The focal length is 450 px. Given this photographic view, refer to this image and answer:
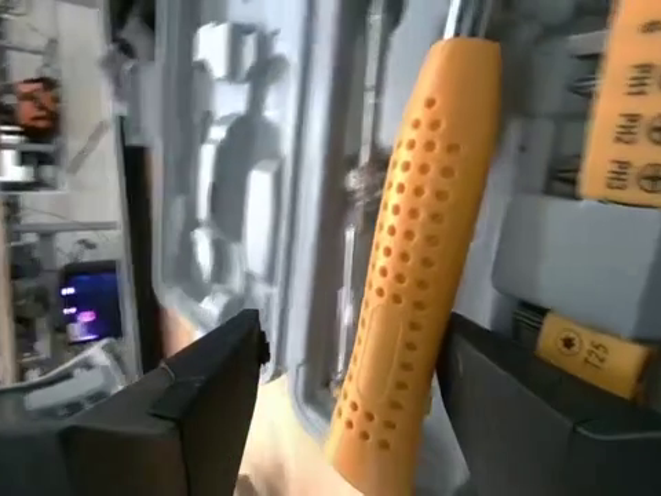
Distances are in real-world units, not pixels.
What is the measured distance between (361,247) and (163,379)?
0.232 feet

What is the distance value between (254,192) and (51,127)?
10.273 ft

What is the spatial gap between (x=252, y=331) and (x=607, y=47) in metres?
0.08

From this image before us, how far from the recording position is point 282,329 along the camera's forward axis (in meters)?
0.15

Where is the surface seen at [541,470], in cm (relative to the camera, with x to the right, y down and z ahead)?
(3.1, 3.2, 6.5)

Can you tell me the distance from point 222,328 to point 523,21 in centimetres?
8.4

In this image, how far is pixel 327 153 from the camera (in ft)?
0.41

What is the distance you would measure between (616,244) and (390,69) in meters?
0.07

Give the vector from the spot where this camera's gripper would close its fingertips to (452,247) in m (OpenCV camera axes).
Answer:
(0.019, -0.020, -0.019)

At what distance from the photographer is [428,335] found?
94 millimetres

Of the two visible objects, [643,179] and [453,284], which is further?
[453,284]

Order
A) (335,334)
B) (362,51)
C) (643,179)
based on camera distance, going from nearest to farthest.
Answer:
1. (643,179)
2. (362,51)
3. (335,334)

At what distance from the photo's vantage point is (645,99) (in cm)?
7.0

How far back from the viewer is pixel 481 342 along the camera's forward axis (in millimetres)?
87

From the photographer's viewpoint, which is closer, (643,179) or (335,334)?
(643,179)

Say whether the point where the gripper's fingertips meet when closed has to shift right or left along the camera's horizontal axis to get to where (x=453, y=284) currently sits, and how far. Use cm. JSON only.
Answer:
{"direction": "right", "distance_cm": 2.0}

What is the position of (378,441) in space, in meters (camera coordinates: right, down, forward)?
(0.010, 0.042, 0.096)

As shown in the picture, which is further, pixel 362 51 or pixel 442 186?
pixel 362 51

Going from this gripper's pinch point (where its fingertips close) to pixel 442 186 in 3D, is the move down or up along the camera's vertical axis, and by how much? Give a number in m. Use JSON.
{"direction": "up", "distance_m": 0.032}

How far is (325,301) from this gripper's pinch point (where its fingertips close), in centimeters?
2.8

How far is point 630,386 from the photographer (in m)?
0.07

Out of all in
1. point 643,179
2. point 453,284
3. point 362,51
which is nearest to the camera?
point 643,179

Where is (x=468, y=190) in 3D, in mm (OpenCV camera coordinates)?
(27, -11, 89)

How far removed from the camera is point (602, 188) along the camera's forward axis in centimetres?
7.5

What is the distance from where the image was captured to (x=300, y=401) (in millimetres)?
147

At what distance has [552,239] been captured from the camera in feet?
0.27
